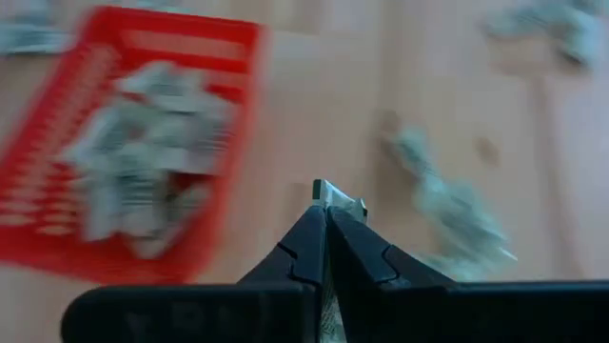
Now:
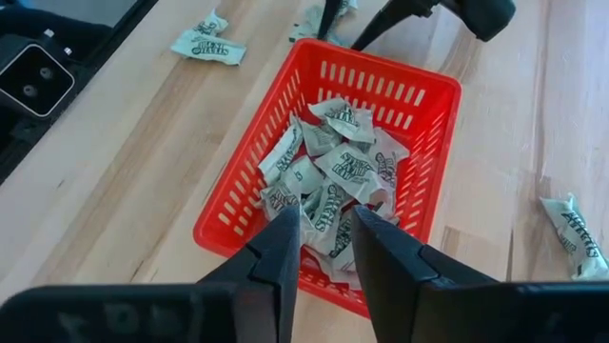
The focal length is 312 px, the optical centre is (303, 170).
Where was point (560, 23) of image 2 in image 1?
out of view
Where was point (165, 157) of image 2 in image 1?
out of view
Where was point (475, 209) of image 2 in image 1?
[321, 159]
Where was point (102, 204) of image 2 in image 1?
out of view
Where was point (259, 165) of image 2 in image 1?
[61, 155]
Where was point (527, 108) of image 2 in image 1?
[373, 47]
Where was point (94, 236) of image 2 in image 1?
out of view
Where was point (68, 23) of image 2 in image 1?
out of view
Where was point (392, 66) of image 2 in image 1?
[192, 21]
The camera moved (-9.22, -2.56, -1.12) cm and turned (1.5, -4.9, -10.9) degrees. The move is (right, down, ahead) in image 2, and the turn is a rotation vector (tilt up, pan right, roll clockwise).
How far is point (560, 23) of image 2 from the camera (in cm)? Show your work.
Match in image 1: out of view, so can't triangulate
Depth by eye ≈ 29.2 cm
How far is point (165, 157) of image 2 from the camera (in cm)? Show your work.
Match in image 1: out of view, so can't triangulate
Depth by eye ≈ 24.3 cm
